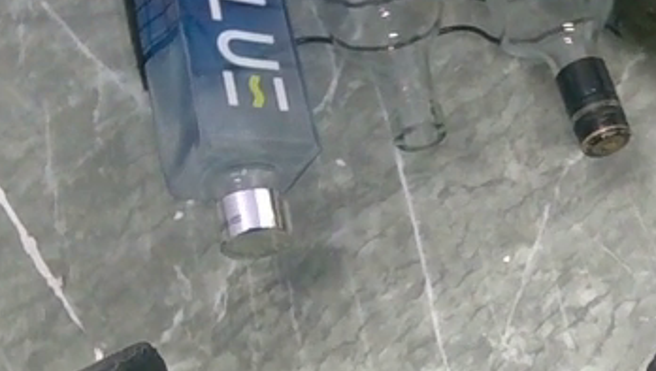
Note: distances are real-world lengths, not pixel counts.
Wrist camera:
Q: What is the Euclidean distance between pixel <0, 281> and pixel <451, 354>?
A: distance from pixel <0, 281> to pixel <451, 354> is roughly 22.5cm
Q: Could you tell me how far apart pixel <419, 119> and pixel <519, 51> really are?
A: A straight line from pixel <419, 119> to pixel <519, 51> would be 11.2cm long.
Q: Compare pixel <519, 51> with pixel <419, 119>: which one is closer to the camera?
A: For pixel <519, 51> versus pixel <419, 119>, closer to the camera is pixel <419, 119>.
